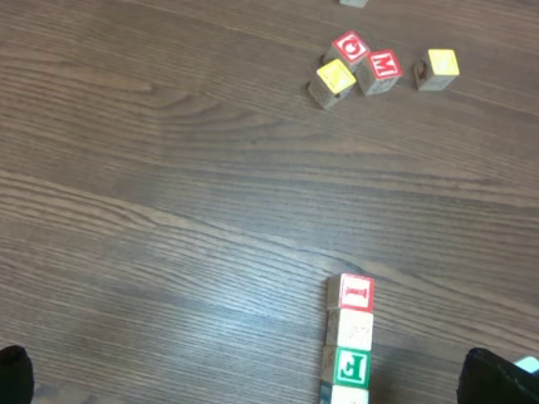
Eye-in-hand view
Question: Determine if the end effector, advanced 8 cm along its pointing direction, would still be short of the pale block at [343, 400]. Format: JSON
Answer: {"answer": true}

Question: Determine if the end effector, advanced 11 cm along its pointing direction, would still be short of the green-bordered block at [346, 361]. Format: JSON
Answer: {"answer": true}

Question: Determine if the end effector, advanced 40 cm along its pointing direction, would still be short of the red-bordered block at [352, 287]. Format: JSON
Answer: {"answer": false}

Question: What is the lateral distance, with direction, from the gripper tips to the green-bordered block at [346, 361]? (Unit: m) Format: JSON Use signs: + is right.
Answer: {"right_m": 0.086}

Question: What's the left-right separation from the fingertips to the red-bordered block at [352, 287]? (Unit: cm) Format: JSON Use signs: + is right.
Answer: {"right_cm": 9.5}

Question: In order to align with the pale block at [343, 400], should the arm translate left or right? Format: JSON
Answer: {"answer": "right"}

